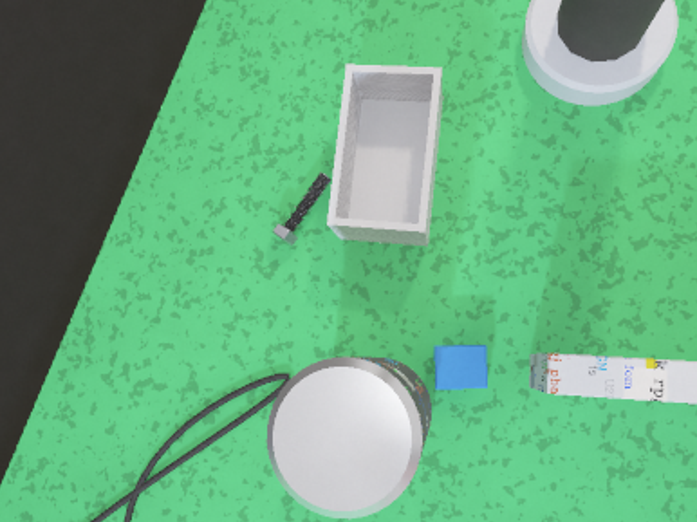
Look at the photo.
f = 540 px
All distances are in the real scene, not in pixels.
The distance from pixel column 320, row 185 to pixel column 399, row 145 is 6cm.
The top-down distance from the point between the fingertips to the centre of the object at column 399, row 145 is 18cm.
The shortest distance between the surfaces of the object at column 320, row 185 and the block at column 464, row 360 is 11cm.
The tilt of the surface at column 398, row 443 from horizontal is 0 deg.
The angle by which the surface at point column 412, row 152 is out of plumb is 90 deg.
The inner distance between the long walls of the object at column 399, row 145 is 5cm.
